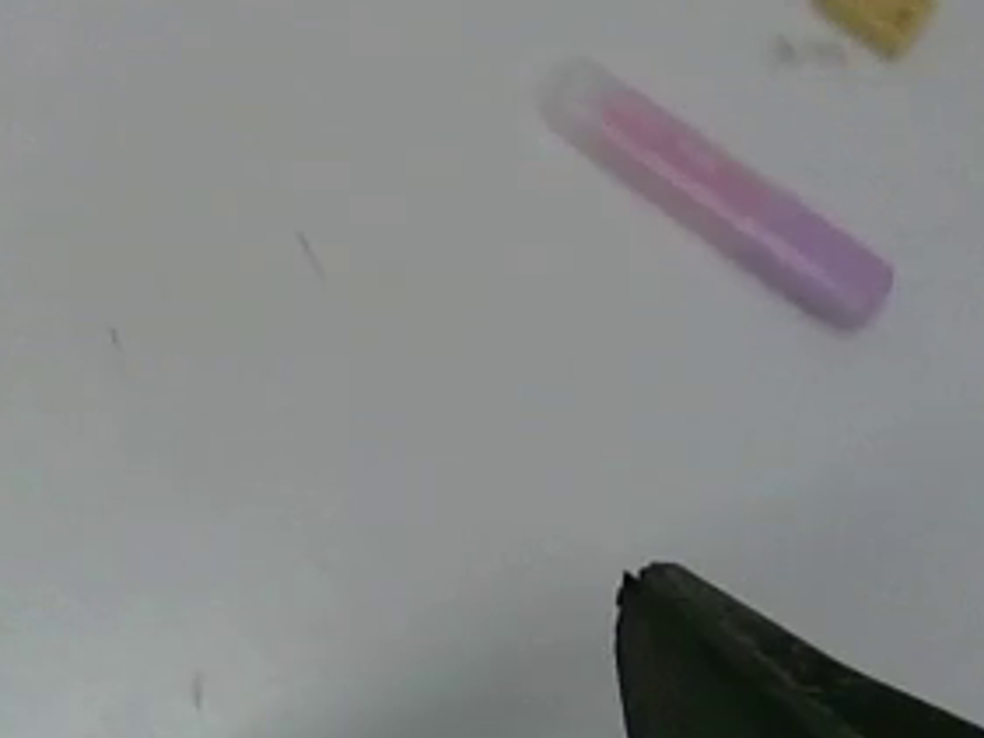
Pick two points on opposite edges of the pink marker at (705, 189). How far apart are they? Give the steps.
Physical span: about 12.2 cm
Edge pixels: (548, 82), (877, 307)
Span in pixels = sqrt((877 - 548)^2 + (307 - 82)^2) = 399 px
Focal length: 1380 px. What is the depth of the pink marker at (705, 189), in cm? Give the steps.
Distance = focal length * physical span / span in pixels = 1380 * 12.2 / 399 = 42.2 cm
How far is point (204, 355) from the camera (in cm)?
41.0
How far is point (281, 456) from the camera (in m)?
0.40
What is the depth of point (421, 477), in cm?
40.2
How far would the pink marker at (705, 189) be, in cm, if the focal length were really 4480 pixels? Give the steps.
Distance = focal length * physical span / span in pixels = 4480 * 12.2 / 399 = 137.0 cm
